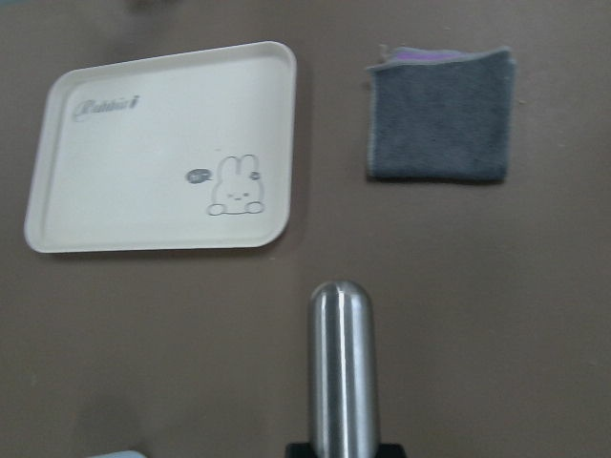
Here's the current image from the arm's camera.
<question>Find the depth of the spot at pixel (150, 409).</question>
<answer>42.5 cm.</answer>
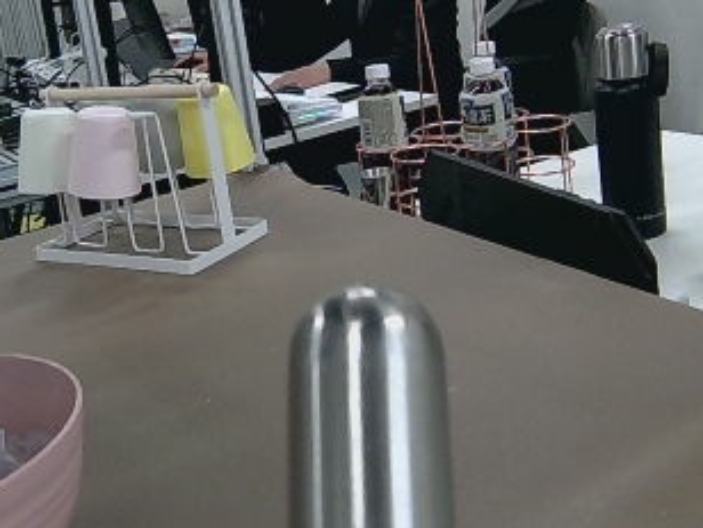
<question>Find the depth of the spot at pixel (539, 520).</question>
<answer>57.5 cm.</answer>
